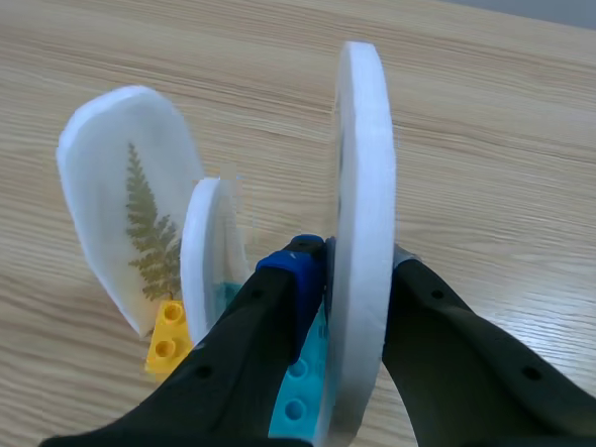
Input: Is the yellow brick at pixel <168, 339> nearer to the camera than the thick white leaf card at pixel <364, 168>, or the other way round?
Output: The thick white leaf card.
Input: How do pixel <555, 106> and pixel <455, 298> compare, which is closer to the camera?
Output: Pixel <455, 298>.
Input: What's the camera depth reading for pixel <195, 7>? A rough figure will do.
Output: 364 mm.
